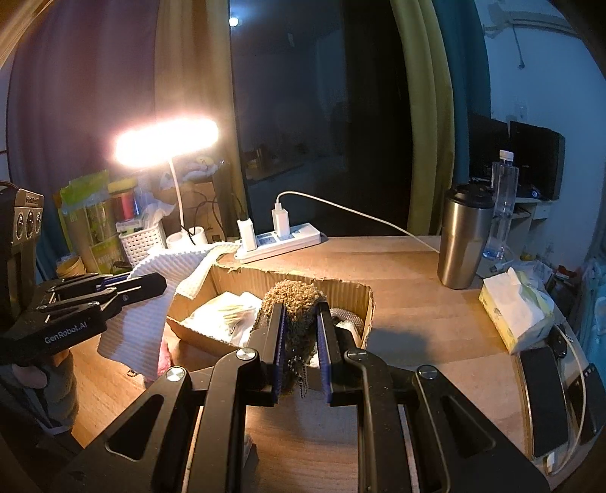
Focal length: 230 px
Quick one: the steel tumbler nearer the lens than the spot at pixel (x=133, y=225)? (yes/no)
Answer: Yes.
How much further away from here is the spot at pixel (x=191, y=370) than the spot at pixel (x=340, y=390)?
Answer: Approximately 0.190 m.
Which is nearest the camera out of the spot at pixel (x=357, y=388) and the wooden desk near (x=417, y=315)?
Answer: I'd say the spot at pixel (x=357, y=388).
